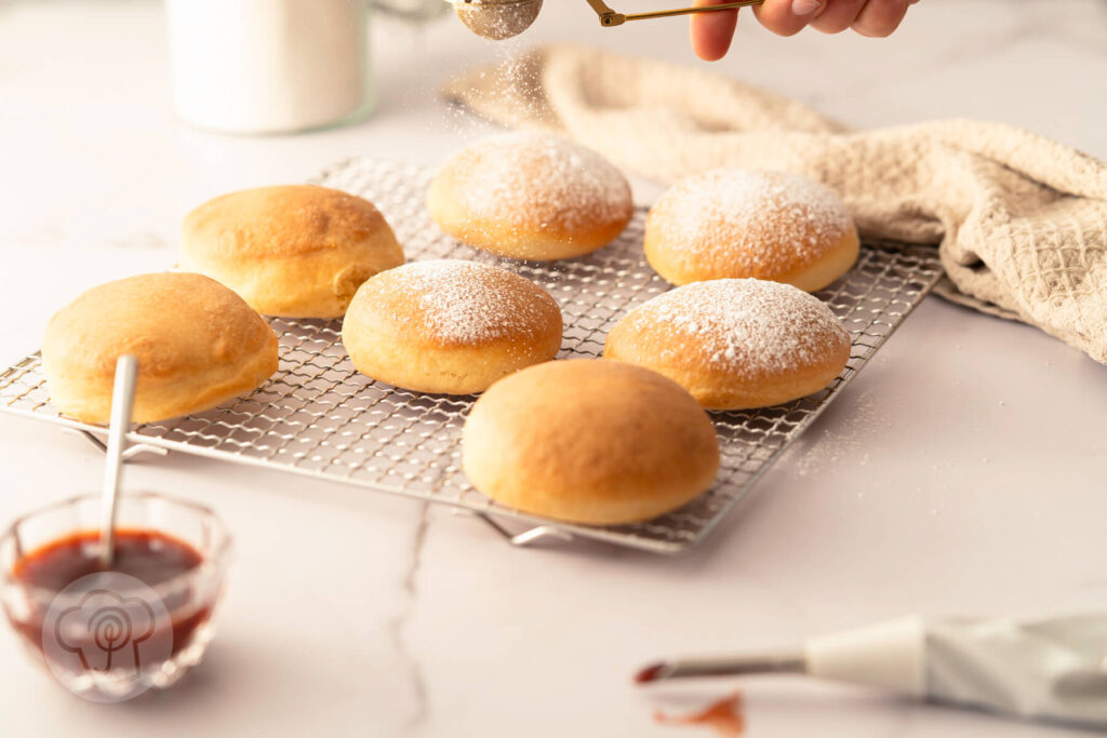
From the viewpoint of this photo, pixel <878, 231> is 95.8 cm away.
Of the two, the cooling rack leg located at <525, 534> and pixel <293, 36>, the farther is pixel <293, 36>.
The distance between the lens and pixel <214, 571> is 62.3 cm.
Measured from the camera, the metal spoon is 65.6 cm away.
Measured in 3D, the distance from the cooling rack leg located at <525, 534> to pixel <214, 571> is 13.1 cm.
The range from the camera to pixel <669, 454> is 69.7 cm.
